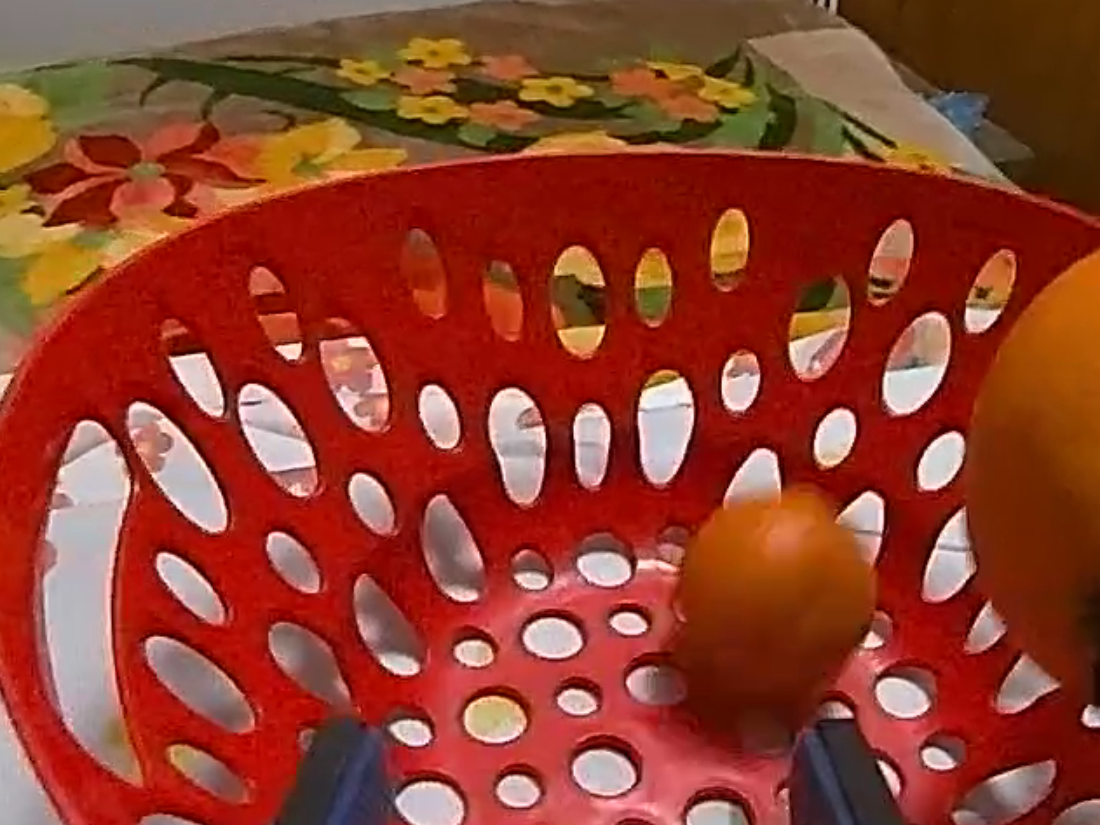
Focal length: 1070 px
If this photo were flipped vertically, which side would the small mandarin located at [774, 597] be on, right or left?
A. left B. right
Answer:
B. right
If the arm reached for the image centre instead of the small mandarin located at [774, 597], which way would it be off from the small mandarin located at [774, 597], right or left?
A. left B. right
Answer:
A. left
